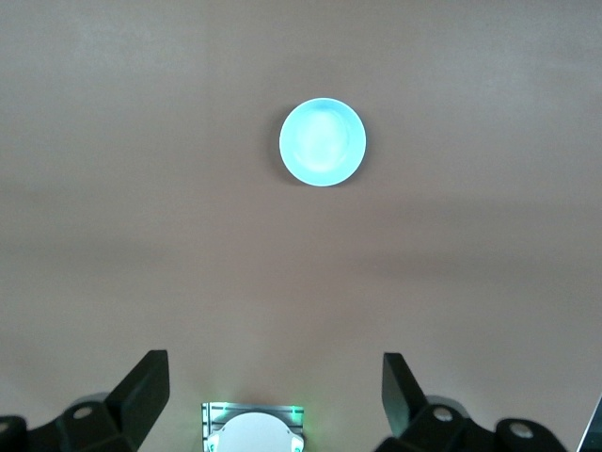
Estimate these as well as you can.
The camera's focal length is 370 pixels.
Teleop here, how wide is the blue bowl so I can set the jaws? 0.120 metres.
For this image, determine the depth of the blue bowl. 0.538 metres.
